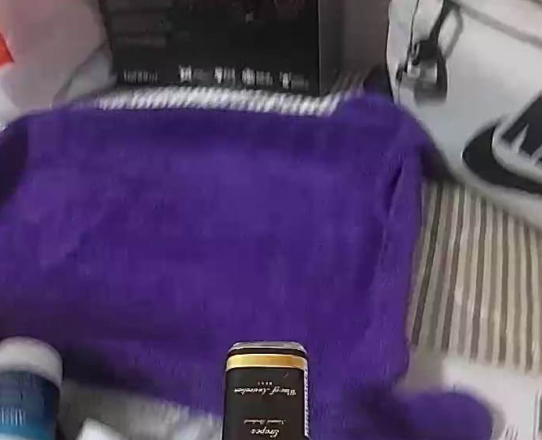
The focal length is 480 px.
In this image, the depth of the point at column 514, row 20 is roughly 9.8 in.
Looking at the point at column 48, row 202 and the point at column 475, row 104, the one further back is the point at column 48, row 202.
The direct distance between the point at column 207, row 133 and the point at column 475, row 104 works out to 7.4 in.
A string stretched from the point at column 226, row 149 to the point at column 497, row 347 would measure 9.0 in.
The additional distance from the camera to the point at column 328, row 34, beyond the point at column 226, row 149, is 2.4 in.
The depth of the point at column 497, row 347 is 8.9 in.
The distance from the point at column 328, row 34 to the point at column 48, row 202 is 10.9 in.
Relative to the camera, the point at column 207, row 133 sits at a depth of 14.0 in.
